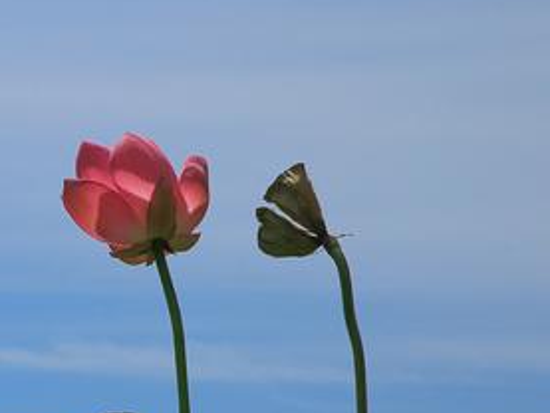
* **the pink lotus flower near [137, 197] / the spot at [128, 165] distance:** 0.03m
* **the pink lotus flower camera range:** 2.35m
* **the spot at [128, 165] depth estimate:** 2.36m
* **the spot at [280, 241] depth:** 2.10m
